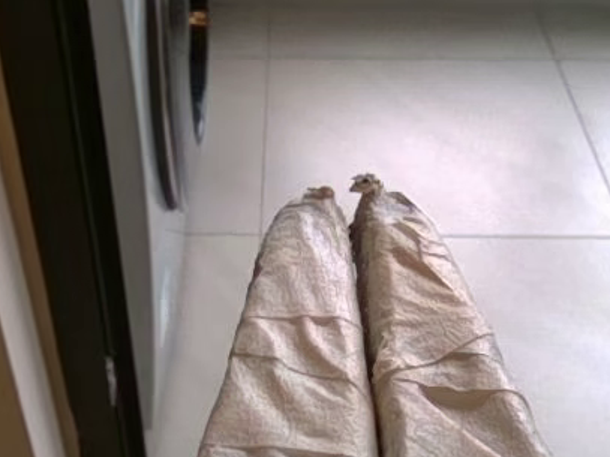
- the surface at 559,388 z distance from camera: 1.4 m.
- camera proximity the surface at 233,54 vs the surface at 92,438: The surface at 92,438.
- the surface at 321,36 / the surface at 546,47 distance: 0.5 m.
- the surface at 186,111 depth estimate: 1.2 m.
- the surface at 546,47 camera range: 2.1 m.
